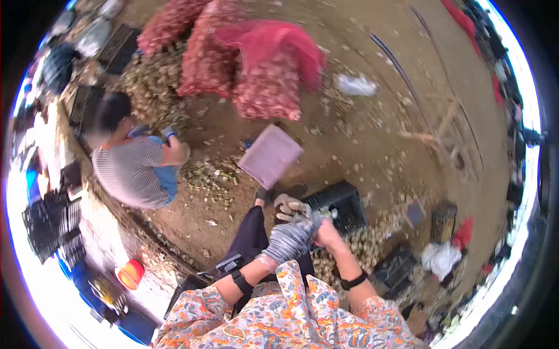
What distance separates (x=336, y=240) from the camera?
389mm

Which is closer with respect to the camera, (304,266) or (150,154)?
(304,266)

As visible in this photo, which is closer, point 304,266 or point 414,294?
point 304,266

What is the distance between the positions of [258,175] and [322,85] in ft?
2.378

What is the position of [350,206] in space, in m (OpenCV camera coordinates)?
(0.500, 0.206, 1.170)

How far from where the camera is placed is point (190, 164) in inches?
45.19

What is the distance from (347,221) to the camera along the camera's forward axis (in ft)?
4.086

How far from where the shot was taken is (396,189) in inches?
51.31

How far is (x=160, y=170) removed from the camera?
819 mm

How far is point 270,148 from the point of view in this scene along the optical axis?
0.952 metres

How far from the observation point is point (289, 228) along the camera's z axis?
1.292 ft

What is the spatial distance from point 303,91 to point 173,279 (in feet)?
6.428

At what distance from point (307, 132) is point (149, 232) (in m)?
1.530

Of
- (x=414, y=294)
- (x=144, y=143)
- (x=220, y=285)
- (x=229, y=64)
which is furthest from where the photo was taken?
(x=414, y=294)

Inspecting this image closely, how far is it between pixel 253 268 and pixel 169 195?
850 mm

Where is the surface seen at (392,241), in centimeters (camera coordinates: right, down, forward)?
(111.0, 63.1, 140.1)

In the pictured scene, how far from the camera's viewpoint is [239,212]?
1269mm

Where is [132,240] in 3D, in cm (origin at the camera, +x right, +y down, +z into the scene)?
(-136.0, 59.4, 117.0)

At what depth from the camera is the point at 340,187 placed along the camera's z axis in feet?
3.690

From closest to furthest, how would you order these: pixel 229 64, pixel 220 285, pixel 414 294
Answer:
pixel 220 285 → pixel 229 64 → pixel 414 294

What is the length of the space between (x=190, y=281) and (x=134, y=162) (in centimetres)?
119.4

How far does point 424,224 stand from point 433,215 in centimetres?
15.0
